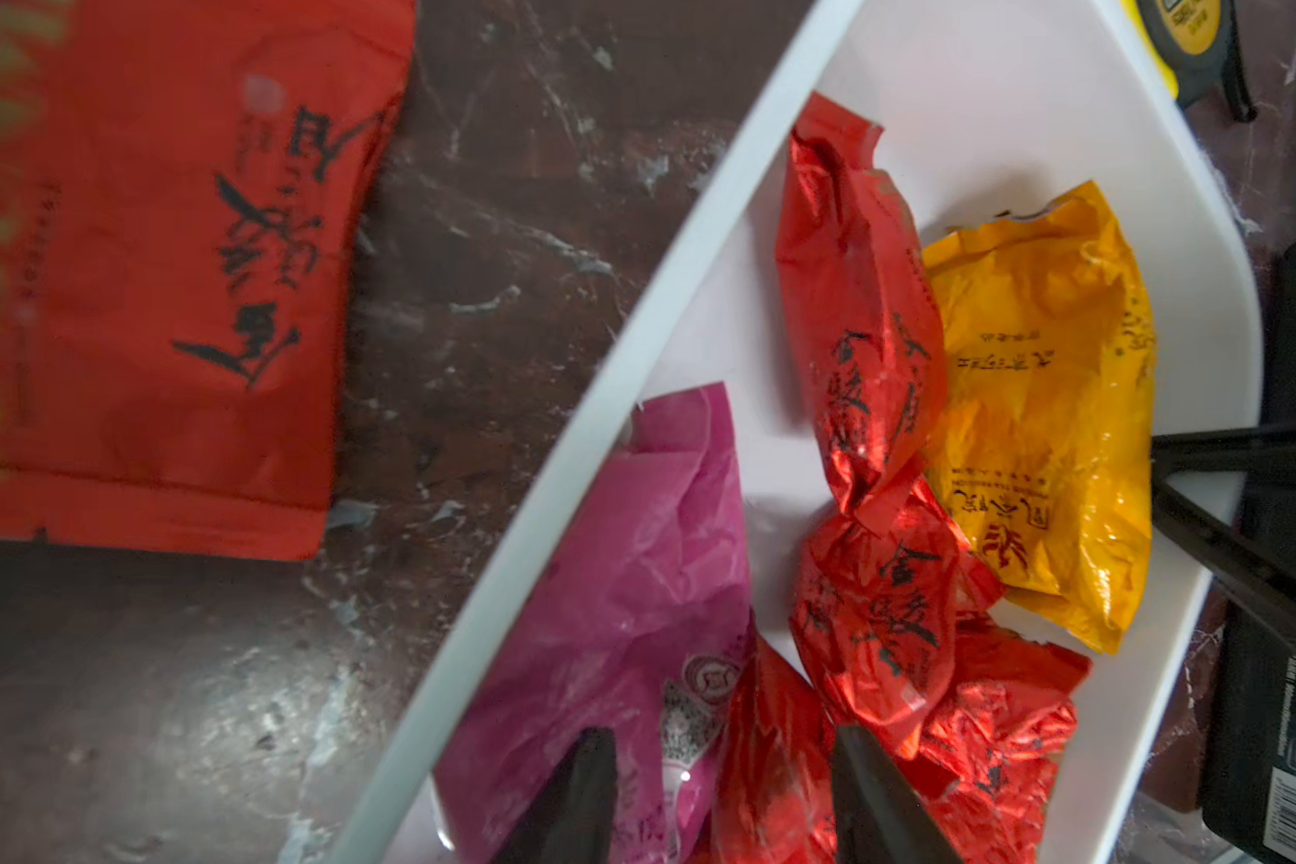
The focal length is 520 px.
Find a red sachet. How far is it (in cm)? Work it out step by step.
Location: (860, 306)
Edge pixels: (787, 329), (930, 291)
Size in pixels = √((930 - 787)² + (329 - 291)²) = 148 px
Physical size ≈ 3.8 cm
Depth = focal length · physical size / size in pixels = 520 · 3.8 / 148 = 13.4 cm
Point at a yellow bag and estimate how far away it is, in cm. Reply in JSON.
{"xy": [1037, 451], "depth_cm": 13.9}
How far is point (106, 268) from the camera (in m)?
0.085
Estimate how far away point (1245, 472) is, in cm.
14.1
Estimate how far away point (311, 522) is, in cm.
10.2
